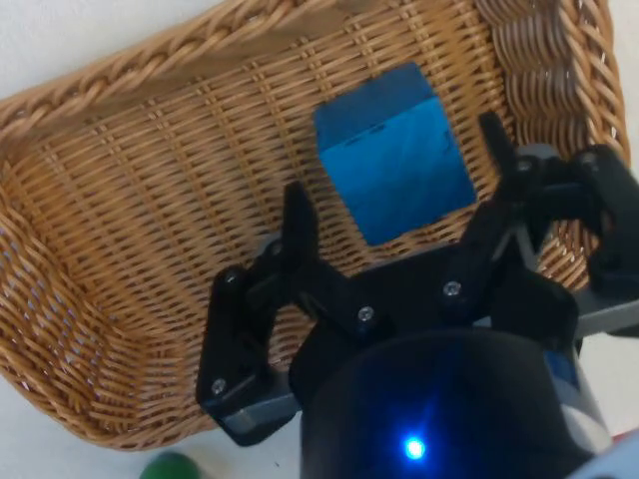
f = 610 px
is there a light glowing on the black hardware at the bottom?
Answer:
Yes, a blue light is glowing there.
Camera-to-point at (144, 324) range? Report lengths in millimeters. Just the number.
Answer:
346
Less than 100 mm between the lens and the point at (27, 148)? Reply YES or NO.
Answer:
NO
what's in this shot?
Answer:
A black robot gripper is open over a wicker basket with a shiny blue cube inside, on a white surface.
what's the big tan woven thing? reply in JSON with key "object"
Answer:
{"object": "wicker basket"}
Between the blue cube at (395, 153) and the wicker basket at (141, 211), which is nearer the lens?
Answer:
blue cube
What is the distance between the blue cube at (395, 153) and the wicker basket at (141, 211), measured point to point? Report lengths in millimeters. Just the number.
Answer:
140
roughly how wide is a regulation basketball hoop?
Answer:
About 46 cm (18 in) across
